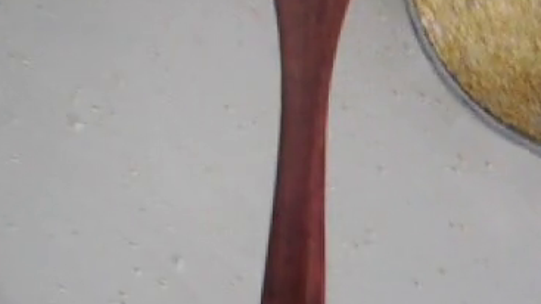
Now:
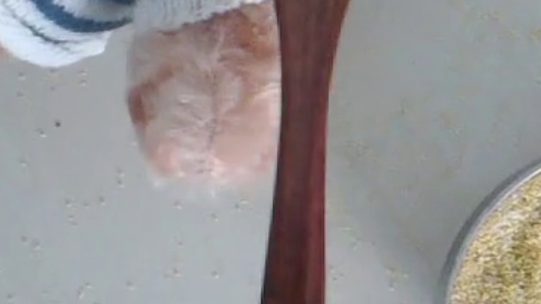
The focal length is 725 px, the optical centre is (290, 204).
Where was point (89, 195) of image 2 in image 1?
out of view
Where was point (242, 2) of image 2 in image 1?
out of view
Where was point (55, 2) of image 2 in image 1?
out of view
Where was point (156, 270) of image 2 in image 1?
[141, 57]
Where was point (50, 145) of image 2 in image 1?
out of view
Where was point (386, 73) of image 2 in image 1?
out of view
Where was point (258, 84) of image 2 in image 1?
out of view
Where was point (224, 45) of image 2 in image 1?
out of view
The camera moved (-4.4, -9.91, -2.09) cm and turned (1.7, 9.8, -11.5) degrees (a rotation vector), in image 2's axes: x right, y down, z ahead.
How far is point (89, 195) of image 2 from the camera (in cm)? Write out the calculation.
In image 1: out of view, so can't triangulate
Depth by eye ≈ 31.8 cm
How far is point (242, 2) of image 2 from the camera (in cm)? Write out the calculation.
In image 1: out of view, so can't triangulate
Depth by eye ≈ 19.3 cm
